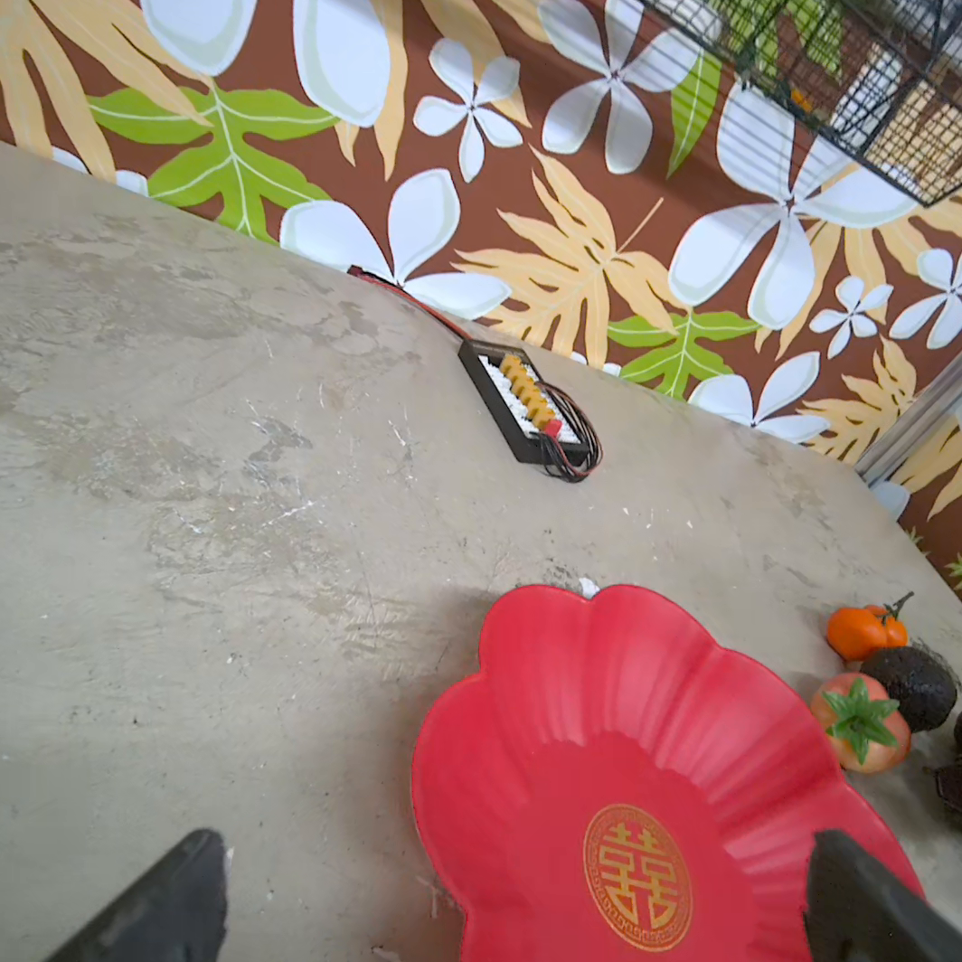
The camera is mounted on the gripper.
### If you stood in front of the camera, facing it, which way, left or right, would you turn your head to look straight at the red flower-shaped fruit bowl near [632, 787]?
left

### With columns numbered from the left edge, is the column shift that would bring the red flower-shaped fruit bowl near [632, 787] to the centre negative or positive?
negative

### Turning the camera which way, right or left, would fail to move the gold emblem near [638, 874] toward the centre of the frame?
left

